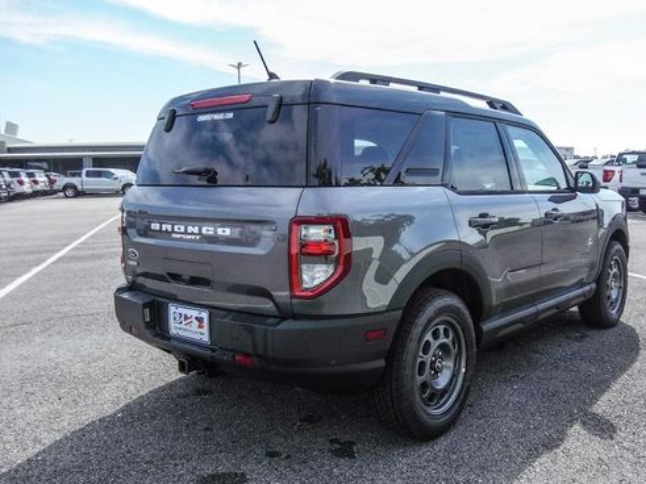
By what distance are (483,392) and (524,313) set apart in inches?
24.3

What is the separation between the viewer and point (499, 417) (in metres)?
3.37

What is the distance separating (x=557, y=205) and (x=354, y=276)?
2.28 m

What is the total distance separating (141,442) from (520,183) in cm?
291

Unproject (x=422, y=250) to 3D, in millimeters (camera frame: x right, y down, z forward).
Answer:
(524, 44, 2996)

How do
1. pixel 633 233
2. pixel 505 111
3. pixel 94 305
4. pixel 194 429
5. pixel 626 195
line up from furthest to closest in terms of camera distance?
1. pixel 626 195
2. pixel 633 233
3. pixel 94 305
4. pixel 505 111
5. pixel 194 429

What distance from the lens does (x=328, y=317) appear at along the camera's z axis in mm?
2697

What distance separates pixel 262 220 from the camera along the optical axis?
2.76m

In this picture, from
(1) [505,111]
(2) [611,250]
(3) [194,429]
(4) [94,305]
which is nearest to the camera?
(3) [194,429]

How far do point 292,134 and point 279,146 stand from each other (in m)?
0.09

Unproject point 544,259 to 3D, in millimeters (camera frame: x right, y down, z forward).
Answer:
(1590, 128, 4063)

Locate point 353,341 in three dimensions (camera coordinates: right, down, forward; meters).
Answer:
(0.14, 0.47, 2.73)

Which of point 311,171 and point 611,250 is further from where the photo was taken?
point 611,250

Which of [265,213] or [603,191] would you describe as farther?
[603,191]

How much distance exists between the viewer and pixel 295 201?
8.84ft

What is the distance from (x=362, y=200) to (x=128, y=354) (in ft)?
9.14

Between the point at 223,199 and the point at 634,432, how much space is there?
259cm

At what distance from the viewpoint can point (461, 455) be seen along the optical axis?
9.74ft

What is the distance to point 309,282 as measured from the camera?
2.67 meters

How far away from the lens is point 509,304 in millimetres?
3784

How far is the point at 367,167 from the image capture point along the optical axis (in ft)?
9.64

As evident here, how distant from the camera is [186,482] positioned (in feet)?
9.17

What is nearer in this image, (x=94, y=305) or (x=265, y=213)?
(x=265, y=213)
